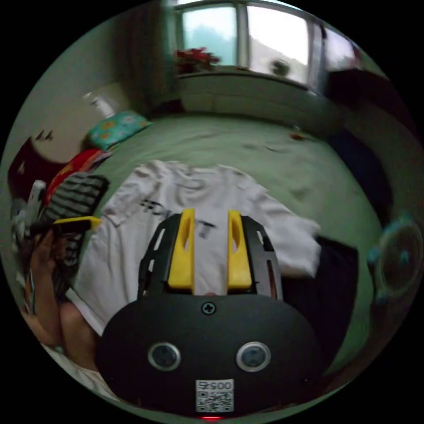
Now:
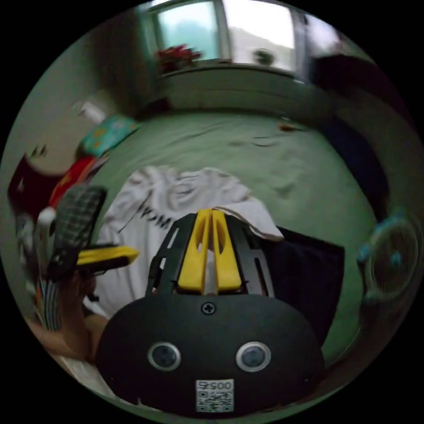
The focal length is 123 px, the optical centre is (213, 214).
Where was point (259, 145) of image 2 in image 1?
[272, 150]
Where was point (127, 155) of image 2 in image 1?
[135, 150]
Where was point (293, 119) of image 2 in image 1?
[303, 130]
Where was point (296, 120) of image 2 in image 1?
[305, 130]
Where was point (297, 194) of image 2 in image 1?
[312, 199]
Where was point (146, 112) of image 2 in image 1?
[157, 113]
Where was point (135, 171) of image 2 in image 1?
[142, 164]
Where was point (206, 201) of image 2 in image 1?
[219, 198]
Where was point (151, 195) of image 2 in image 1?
[158, 189]
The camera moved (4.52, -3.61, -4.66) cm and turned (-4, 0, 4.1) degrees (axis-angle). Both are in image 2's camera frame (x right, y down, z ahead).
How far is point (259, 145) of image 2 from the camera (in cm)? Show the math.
Same point in image 1: (272, 150)
Lens distortion: too large to triangulate
Depth by eye ~ 68.1 cm
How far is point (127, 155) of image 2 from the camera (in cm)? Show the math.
Same point in image 1: (135, 150)
Lens distortion: too large to triangulate
Depth by eye ~ 77.0 cm
